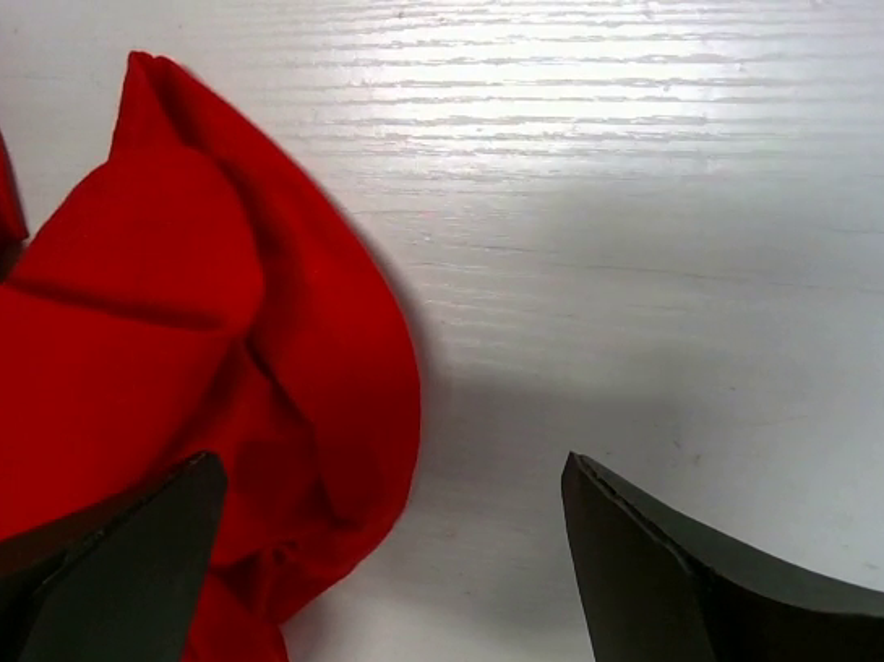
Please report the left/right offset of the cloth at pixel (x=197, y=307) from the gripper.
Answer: left 0.048 m
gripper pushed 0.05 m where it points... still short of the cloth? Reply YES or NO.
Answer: NO
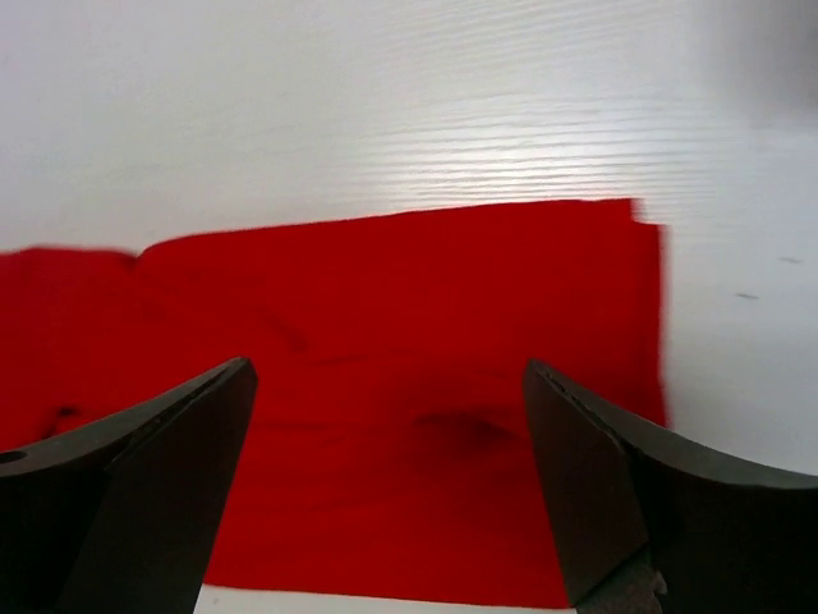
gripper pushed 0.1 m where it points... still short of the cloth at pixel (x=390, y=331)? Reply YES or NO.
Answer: NO
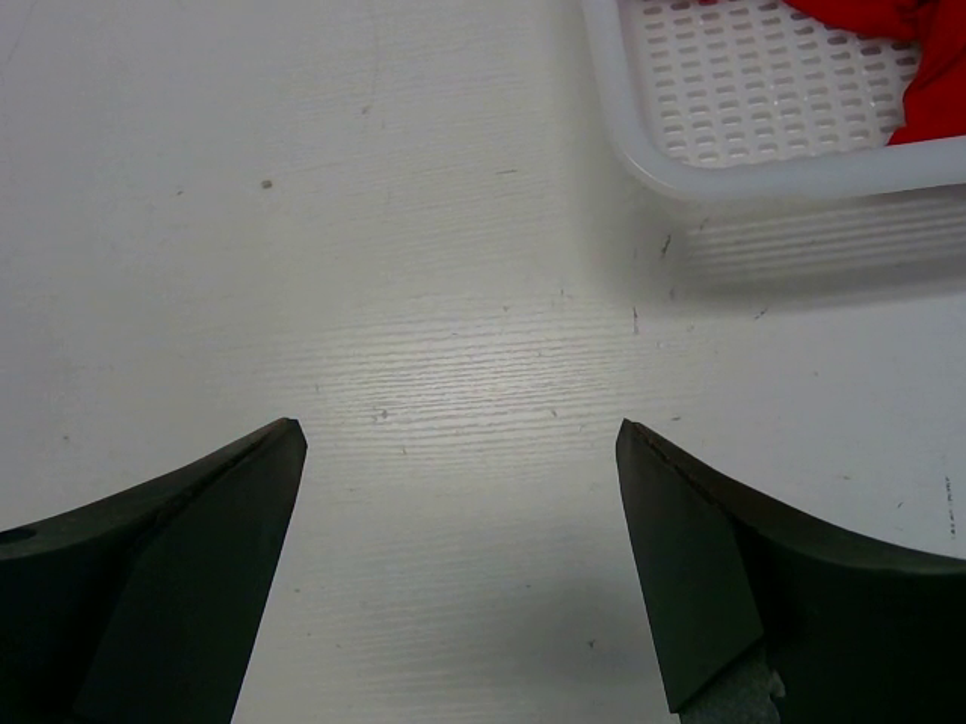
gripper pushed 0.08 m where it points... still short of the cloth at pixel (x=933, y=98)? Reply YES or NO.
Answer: YES
